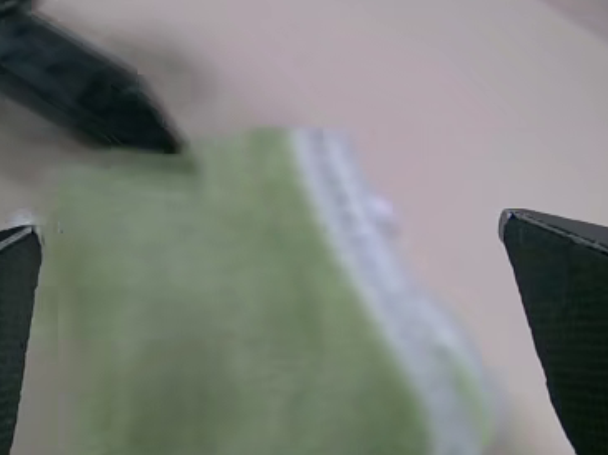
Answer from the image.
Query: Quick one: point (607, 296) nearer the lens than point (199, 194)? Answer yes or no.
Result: yes
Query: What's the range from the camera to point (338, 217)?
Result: 26.9 centimeters
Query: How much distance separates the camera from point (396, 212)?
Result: 28.3 centimeters
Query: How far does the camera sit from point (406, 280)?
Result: 25.4 centimeters
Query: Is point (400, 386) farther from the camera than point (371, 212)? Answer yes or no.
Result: no
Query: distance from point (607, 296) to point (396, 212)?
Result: 20.2 centimeters
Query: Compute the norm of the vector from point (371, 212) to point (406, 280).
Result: 3.7 centimeters
